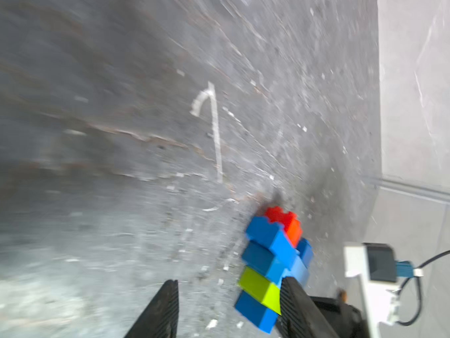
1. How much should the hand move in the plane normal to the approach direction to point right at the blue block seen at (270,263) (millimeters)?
The gripper should go 38 millimeters right and 80 millimeters down.
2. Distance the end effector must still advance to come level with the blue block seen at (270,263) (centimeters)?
Close to 8.5 centimeters.
